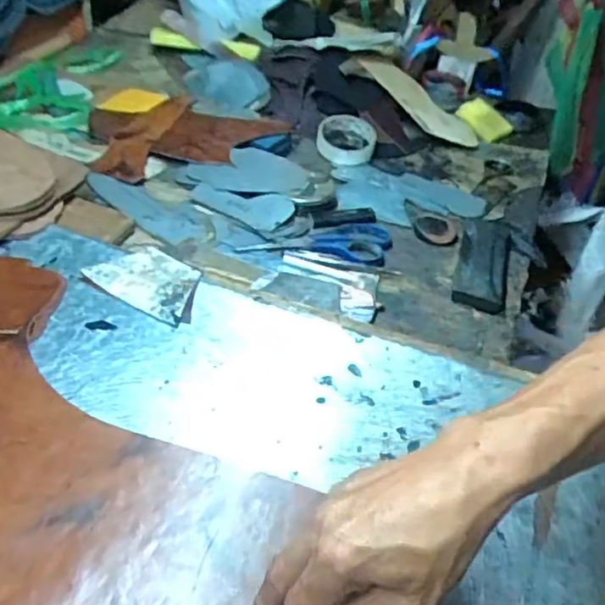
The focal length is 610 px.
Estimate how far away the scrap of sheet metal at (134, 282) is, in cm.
59.7
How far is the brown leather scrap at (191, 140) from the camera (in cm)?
84.6
